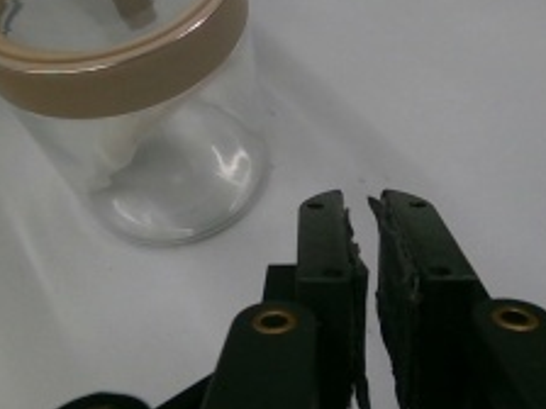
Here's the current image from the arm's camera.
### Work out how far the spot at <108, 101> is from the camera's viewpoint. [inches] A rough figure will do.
6in

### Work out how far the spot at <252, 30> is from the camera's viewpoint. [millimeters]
267mm

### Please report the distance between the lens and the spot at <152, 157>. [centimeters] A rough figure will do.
22cm

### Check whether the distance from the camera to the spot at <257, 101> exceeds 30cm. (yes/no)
no

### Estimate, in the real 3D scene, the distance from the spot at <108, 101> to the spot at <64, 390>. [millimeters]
98mm

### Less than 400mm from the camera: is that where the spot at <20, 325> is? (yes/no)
yes

